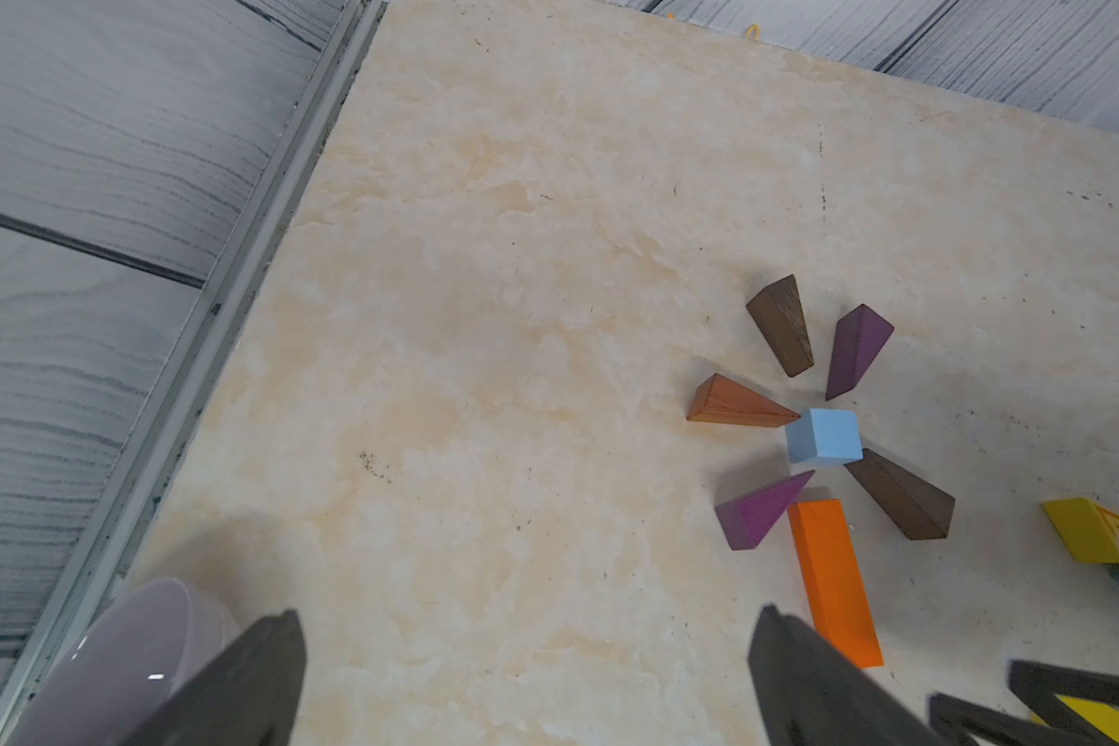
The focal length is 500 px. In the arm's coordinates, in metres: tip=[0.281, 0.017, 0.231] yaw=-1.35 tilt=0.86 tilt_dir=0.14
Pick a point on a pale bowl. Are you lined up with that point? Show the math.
Pale bowl: at (125, 657)
Spot straight below the gripper: (482, 588)
Offset right in the picture ≈ -0.184 m
Offset up in the picture ≈ -0.027 m
Picture right, in the arm's axes = (cos(yaw), sin(yaw)) = (cos(-1.35), sin(-1.35)) = (0.219, -0.976)
Picture up, in the arm's axes = (-sin(yaw), cos(yaw)) = (0.976, 0.219)
Move = offset right × picture right + offset up × picture up = -0.184 × (0.219, -0.976) + (-0.027) × (0.976, 0.219) = (-0.067, 0.174) m
Target = tip + move = (0.281, 0.017) + (-0.067, 0.174) = (0.214, 0.191) m
Distance to move = √((-0.067)² + 0.174²) = 0.186 m
Lined up (within 0.02 m)? 0.186 ≥ 0.02, so no
